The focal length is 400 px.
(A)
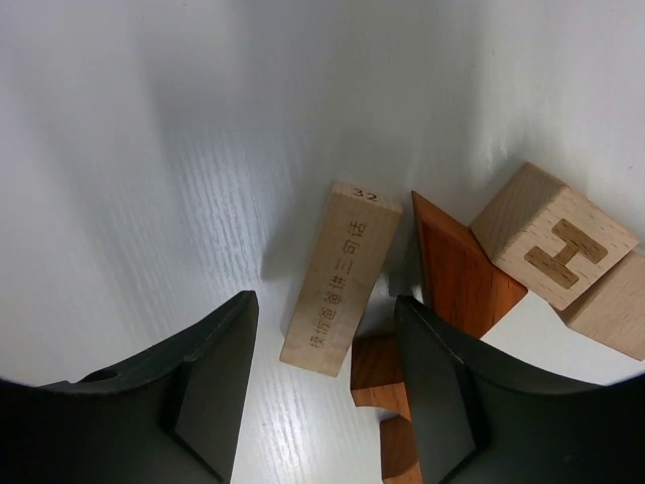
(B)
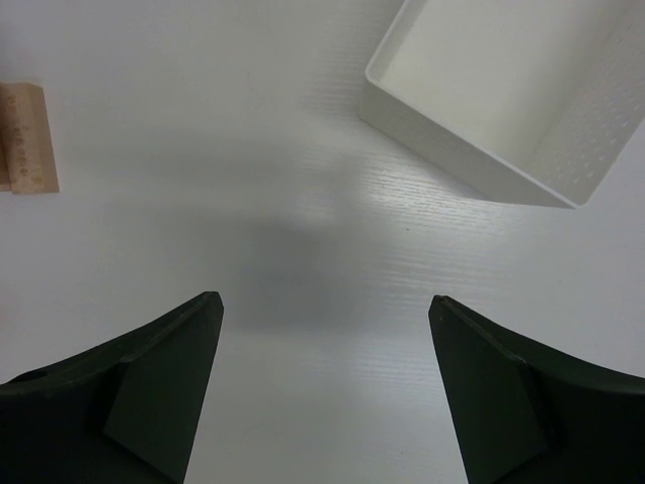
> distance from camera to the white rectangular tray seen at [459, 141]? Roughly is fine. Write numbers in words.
nineteen centimetres
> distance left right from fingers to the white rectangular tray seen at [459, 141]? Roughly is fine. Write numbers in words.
right by six centimetres
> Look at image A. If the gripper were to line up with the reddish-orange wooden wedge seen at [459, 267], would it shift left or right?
right
